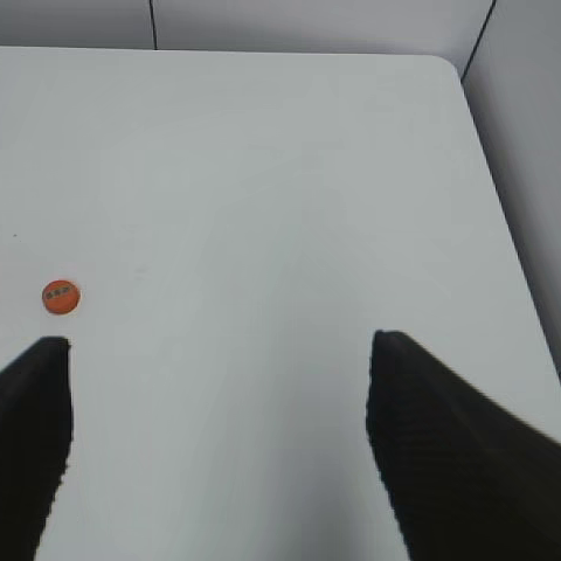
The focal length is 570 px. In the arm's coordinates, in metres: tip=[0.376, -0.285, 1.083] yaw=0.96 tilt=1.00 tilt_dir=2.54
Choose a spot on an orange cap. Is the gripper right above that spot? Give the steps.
Orange cap: at (61, 297)
Where the gripper would land: (220, 554)
Offset right in the picture ≈ -0.133 m
Offset up in the picture ≈ 0.195 m
Picture right, in the arm's axes = (cos(yaw), sin(yaw)) = (cos(0.96), sin(0.96)) = (0.574, 0.819)
Picture up, in the arm's axes = (-sin(yaw), cos(yaw)) = (-0.819, 0.574)
Move = offset right × picture right + offset up × picture up = -0.133 × (0.574, 0.819) + 0.195 × (-0.819, 0.574) = (-0.236, 0.003) m
New position = tip + move = (0.376, -0.285) + (-0.236, 0.003) = (0.140, -0.282) m
Length of the move = √((-0.236)² + 0.003²) = 0.236 m
Lined up (within 0.02 m)? 0.236 ≥ 0.02, so no
